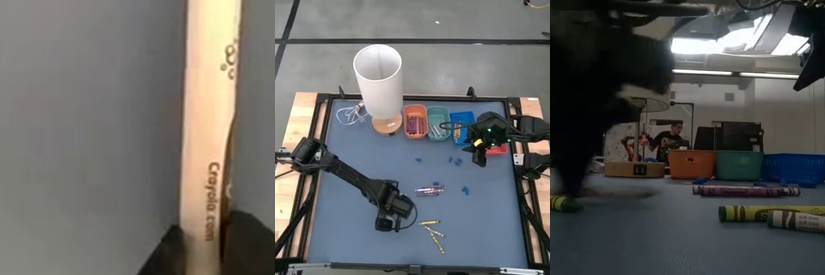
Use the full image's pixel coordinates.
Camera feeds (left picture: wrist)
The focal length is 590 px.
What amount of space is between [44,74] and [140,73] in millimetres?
17

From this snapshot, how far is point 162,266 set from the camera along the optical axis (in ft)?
0.27

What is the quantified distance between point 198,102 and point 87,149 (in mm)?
25

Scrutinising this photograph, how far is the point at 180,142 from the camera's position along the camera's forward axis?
4.20 inches

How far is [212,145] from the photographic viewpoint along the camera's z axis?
94 mm

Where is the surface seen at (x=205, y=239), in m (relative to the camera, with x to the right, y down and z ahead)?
(0.011, 0.017, 0.095)

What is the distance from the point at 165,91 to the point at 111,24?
0.59 inches

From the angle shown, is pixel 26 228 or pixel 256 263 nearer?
pixel 256 263

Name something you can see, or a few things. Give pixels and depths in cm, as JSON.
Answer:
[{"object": "white crayon", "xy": [209, 118], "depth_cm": 9.3}]

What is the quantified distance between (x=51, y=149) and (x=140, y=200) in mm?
19

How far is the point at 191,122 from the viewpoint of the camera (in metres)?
0.09

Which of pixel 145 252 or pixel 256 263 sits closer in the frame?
pixel 256 263

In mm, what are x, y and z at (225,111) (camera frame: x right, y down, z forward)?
(14, -4, 93)

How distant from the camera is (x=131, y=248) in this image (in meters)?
0.11

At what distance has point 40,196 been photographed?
0.11 meters

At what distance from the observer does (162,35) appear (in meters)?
0.10

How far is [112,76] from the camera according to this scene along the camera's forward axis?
103mm
